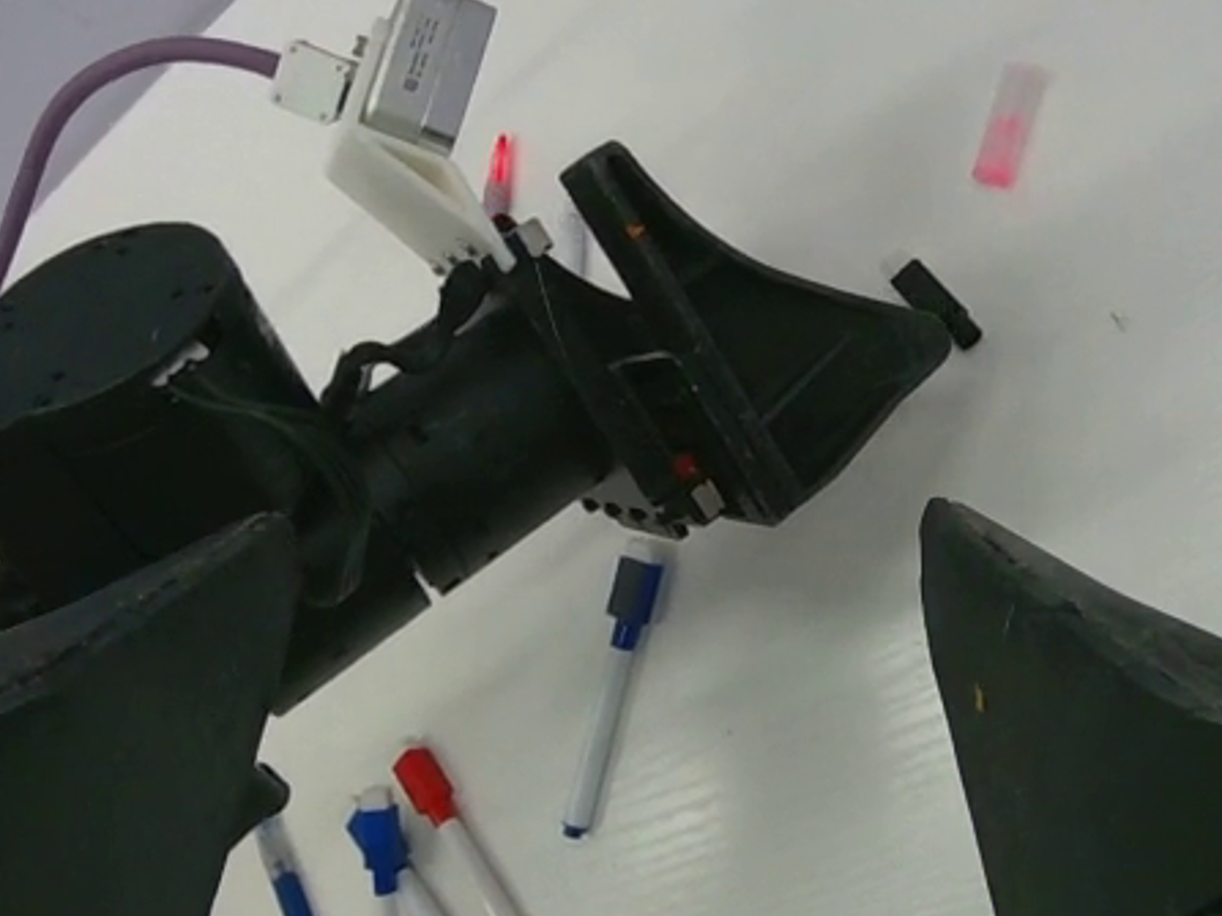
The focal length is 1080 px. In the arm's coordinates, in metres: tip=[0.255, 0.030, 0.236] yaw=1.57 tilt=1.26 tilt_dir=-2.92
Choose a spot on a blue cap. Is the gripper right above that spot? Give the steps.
Blue cap: at (373, 827)
Spot straight below the gripper: (1054, 643)
Gap right in the image ≈ -0.265 m
Gap up in the image ≈ -0.056 m
Image right, in the arm's axes = (cos(yaw), sin(yaw)) = (cos(1.57), sin(1.57)) = (0.001, 1.000)
Image up, in the arm's axes = (-sin(yaw), cos(yaw)) = (-1.000, 0.001)
Move = gap right · image right + gap up · image up = -0.265 · (0.001, 1.000) + (-0.056) · (-1.000, 0.001) = (0.056, -0.265) m
Goal = tip + move = (0.255, 0.030) + (0.056, -0.265) = (0.311, -0.235) m
Distance to move = √(0.056² + (-0.265)²) = 0.271 m
Lined up (within 0.02 m)? 0.271 ≥ 0.02, so no
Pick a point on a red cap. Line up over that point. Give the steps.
Red cap: at (422, 772)
Spot straight below the gripper: (1054, 643)
Gap right in the image ≈ -0.250 m
Gap up in the image ≈ -0.035 m
Image right, in the arm's axes = (cos(yaw), sin(yaw)) = (cos(1.57), sin(1.57)) = (0.001, 1.000)
Image up, in the arm's axes = (-sin(yaw), cos(yaw)) = (-1.000, 0.001)
Move = gap right · image right + gap up · image up = -0.250 · (0.001, 1.000) + (-0.035) · (-1.000, 0.001) = (0.035, -0.250) m
Goal = tip + move = (0.255, 0.030) + (0.035, -0.250) = (0.290, -0.220) m
Distance to move = √(0.035² + (-0.250)²) = 0.252 m
Already lined up (within 0.02 m)? 0.252 ≥ 0.02, so no
